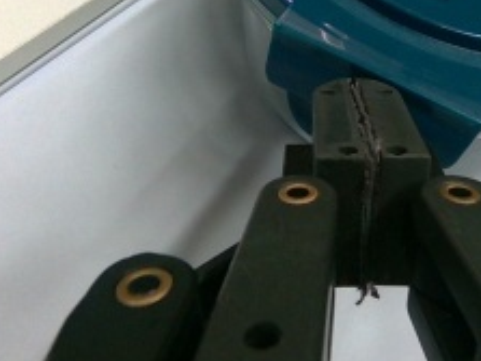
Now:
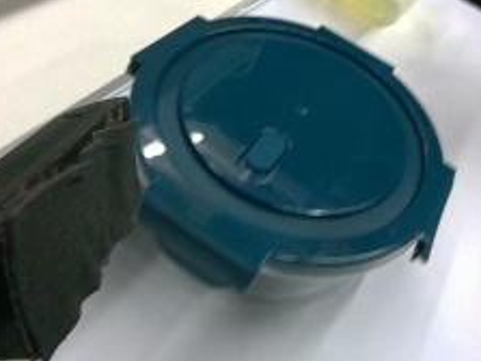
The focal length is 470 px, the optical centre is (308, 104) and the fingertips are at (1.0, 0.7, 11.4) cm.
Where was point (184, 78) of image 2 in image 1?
out of view
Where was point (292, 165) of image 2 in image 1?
out of view
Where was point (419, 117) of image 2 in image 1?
out of view
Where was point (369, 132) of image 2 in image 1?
out of view
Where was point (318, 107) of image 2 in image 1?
out of view
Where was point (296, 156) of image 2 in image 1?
out of view
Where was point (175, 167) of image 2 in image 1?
out of view
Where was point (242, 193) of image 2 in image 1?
[423, 22]
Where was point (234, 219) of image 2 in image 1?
[427, 57]
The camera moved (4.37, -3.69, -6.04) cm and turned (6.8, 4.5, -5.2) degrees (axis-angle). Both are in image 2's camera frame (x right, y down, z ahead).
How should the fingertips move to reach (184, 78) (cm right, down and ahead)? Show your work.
Match in image 1: out of view, so can't triangulate
Depth ≈ 20.8 cm
Right of the camera = (x − centre x) × depth / focal length = (184 − 308) × 20.8 / 470 = -5.5 cm
Down from the camera = (y − centre y) × depth / focal length = (78 − 104) × 20.8 / 470 = -1.2 cm
Offset = (right, down, depth) − fingertips = (-5.5, -1.2, 20.8) − (1.0, 0.7, 11.4) = (-6.5, -1.9, 9.4) cm
Between the fingers? no
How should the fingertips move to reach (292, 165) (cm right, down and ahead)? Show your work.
Match in image 1: out of view, so can't triangulate
Depth ≈ 19.1 cm
Right of the camera = (x − centre x) × depth / focal length = (292 − 308) × 19.1 / 470 = -0.7 cm
Down from the camera = (y − centre y) × depth / focal length = (165 − 104) × 19.1 / 470 = 2.5 cm
Offset = (right, down, depth) − fingertips = (-0.7, 2.5, 19.1) − (1.0, 0.7, 11.4) = (-1.7, 1.8, 7.7) cm
Between the fingers? no
